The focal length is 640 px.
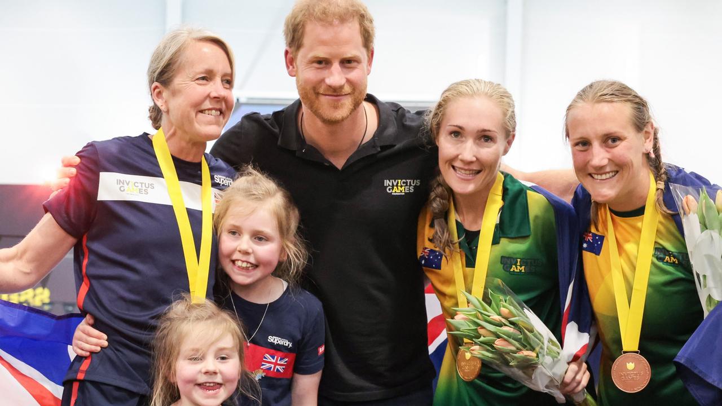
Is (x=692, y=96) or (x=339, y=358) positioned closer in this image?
(x=339, y=358)

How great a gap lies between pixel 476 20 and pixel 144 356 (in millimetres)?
5673

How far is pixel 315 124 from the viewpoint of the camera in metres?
2.53

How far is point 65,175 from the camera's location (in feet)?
6.84

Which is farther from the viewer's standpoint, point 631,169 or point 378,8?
point 378,8

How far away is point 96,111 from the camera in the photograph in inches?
261

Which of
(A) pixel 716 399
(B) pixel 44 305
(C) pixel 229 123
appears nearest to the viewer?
(A) pixel 716 399

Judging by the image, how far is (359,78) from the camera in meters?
2.44

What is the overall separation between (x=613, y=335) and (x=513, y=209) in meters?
0.58

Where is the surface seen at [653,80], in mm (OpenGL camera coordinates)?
(3052, 1274, -6695)

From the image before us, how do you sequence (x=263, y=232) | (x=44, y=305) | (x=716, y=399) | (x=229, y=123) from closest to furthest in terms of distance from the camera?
(x=716, y=399) → (x=263, y=232) → (x=44, y=305) → (x=229, y=123)

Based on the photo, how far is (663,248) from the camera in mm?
2244

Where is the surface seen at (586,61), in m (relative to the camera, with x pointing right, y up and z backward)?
(2.39, 1.50, -6.78)

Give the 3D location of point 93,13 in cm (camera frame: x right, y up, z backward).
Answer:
(-280, 198, -670)

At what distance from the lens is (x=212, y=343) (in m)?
2.08

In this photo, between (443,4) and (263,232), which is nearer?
(263,232)

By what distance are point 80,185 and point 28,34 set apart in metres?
5.38

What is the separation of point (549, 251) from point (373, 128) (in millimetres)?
845

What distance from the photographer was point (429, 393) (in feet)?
8.58

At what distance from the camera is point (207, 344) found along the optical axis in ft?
6.82

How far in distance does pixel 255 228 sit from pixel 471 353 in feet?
2.85

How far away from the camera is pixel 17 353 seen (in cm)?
251

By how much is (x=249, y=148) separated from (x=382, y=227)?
25.0 inches
